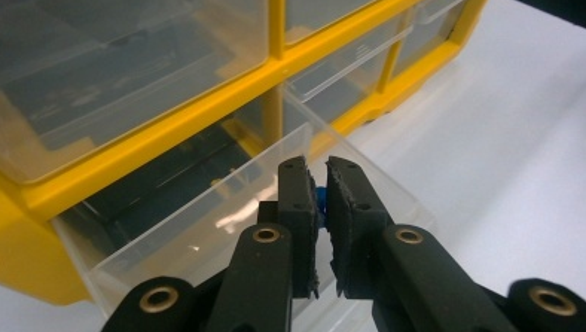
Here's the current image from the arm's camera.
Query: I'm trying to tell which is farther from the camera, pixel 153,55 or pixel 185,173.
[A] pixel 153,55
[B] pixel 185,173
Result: [B] pixel 185,173
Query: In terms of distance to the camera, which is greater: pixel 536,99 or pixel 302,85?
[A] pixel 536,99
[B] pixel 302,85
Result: [A] pixel 536,99
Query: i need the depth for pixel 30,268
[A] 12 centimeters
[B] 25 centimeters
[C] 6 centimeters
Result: [A] 12 centimeters
